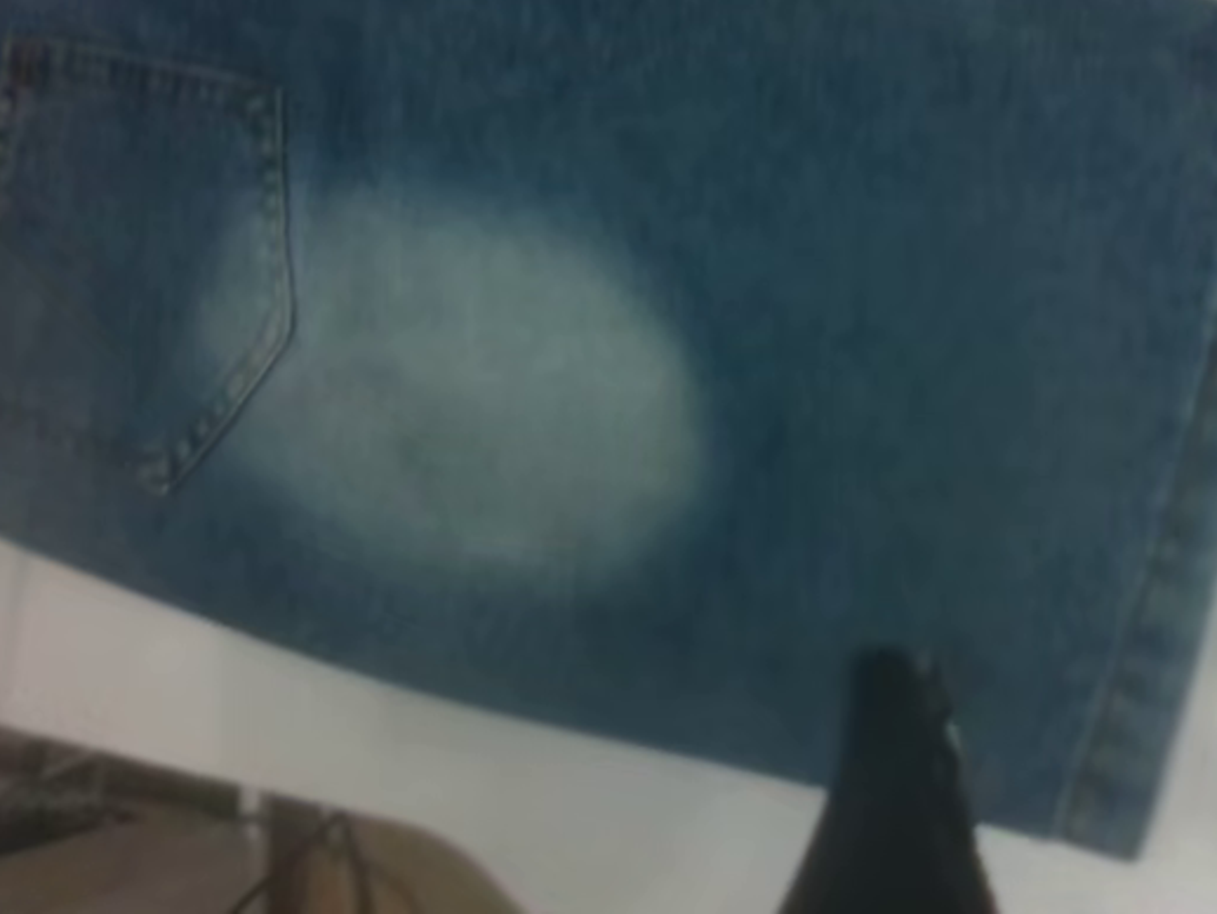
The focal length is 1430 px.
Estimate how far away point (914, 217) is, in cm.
34.3
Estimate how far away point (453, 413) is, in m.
0.38
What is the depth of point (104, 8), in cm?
42.6
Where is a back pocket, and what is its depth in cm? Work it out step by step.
Location: (132, 290)
Endpoints: (132, 57), (132, 474)
Size in the image = 474 − 57 = 417 px
Actual size ≈ 12.1 cm
Depth = focal length × actual size ÷ size in the image = 1430 × 12.1 ÷ 417 = 41.5 cm
